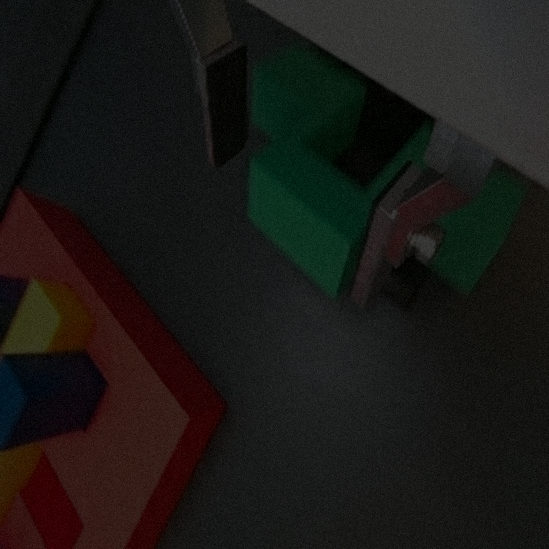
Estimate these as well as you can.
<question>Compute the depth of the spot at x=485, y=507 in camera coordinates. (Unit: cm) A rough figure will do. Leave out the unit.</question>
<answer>20</answer>
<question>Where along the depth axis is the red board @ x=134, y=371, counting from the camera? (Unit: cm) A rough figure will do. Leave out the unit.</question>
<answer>23</answer>
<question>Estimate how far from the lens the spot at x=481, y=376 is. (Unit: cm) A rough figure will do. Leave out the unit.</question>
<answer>20</answer>
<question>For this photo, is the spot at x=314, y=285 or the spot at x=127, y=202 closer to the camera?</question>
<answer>spot at x=314, y=285</answer>
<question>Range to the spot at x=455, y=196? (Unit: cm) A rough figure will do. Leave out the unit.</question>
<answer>10</answer>
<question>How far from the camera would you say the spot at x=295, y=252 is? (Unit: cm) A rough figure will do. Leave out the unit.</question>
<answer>18</answer>
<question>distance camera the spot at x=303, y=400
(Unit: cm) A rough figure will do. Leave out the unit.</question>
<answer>24</answer>
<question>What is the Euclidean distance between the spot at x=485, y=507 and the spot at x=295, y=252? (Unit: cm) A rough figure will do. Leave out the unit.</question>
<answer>16</answer>
